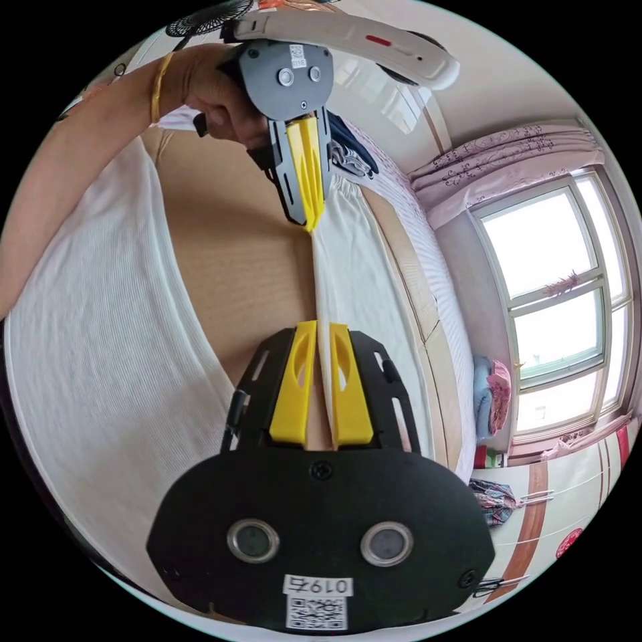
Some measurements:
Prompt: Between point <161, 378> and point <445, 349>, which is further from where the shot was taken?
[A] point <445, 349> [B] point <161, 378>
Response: [A] point <445, 349>

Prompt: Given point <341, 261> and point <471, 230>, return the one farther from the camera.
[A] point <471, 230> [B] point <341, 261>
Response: [A] point <471, 230>

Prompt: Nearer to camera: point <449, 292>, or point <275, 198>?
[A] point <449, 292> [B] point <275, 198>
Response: [B] point <275, 198>

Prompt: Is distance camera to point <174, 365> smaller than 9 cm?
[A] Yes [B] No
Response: [B] No

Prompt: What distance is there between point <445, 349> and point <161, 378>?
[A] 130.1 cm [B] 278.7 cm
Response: [A] 130.1 cm

